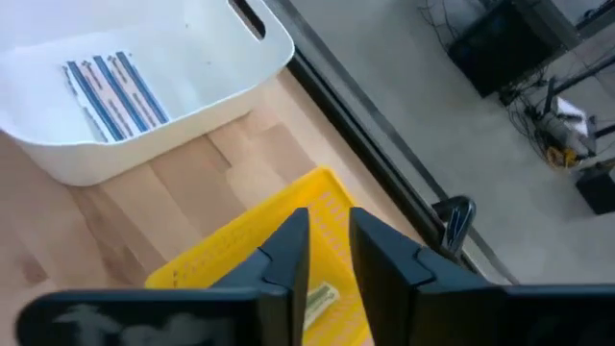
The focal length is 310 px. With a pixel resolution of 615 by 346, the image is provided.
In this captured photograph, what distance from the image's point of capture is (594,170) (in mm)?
2413

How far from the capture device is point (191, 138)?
265mm

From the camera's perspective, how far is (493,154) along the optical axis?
2.12 m

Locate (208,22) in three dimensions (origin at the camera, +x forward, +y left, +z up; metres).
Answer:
(0.305, 0.095, 0.145)

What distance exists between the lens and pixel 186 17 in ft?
1.01

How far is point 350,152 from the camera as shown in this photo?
0.35 m

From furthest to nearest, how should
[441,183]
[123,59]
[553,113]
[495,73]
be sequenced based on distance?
[553,113] → [495,73] → [441,183] → [123,59]

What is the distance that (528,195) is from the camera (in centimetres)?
211.3

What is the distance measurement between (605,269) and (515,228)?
2.864 ft

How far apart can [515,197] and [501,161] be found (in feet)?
0.84

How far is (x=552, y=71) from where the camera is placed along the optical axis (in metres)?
2.56

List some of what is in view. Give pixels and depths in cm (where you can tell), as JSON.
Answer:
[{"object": "pale yellow-green strip", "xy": [320, 298], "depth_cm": 25.4}, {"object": "yellow bin", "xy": [249, 251]}]

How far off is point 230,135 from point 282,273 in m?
0.24

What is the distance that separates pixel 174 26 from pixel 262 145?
0.478 feet

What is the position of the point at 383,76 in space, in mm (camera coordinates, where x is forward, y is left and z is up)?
(1926, -483, 580)

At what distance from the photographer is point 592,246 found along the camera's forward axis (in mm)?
2186

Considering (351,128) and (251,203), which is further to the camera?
(351,128)

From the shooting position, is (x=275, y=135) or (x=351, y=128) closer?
(x=275, y=135)
